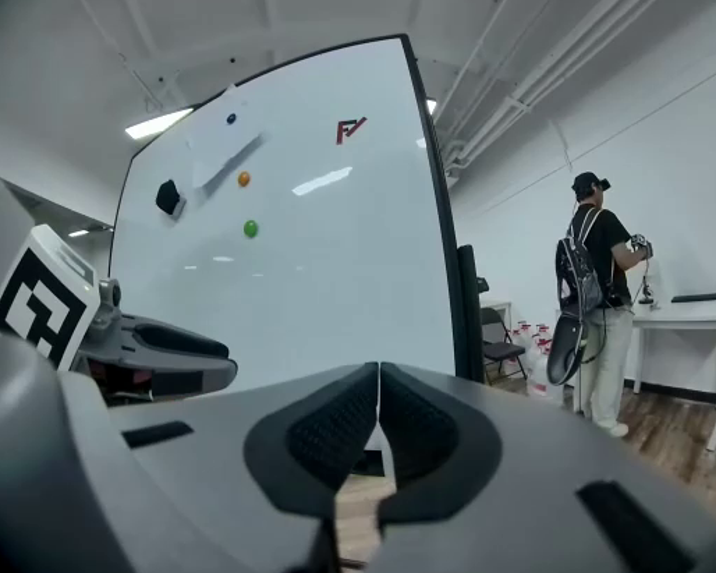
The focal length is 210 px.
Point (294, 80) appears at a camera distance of 369 millimetres.
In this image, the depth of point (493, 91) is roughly 1625 millimetres.
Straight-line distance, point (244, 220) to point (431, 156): 365 millimetres.
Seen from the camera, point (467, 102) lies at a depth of 1928 millimetres.
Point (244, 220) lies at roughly 377 millimetres from the camera.
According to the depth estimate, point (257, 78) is 404 millimetres from the camera.
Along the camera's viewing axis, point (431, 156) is 293 millimetres out.
